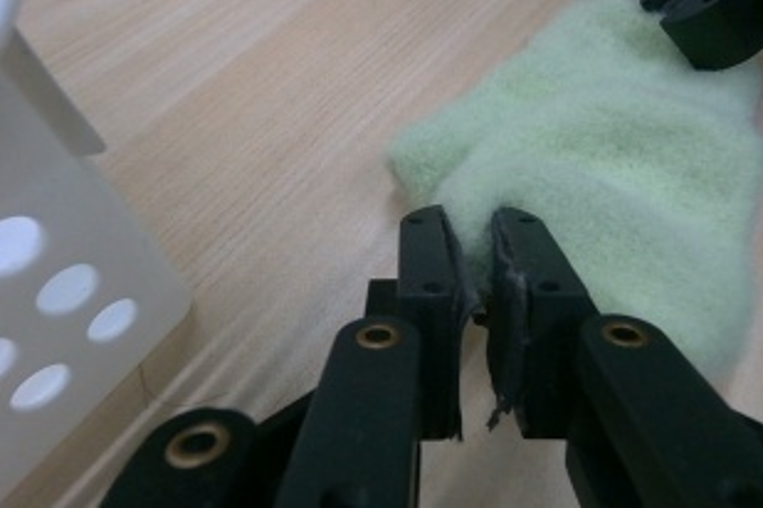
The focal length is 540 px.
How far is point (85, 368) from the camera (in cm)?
10.0
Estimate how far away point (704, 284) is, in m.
0.09
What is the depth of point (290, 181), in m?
0.14
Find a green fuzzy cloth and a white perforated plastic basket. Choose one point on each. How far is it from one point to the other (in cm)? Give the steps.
Green fuzzy cloth: at (601, 136), depth ≈ 10.8 cm
White perforated plastic basket: at (45, 292), depth ≈ 8.2 cm
Difference across the image ≈ 9.8 cm
Depth difference = 10.8 - 8.2 = 2.6 cm
Distance = √(difference across the image² + depth difference²) = √(9.8² + 2.6²) = 10.1 cm
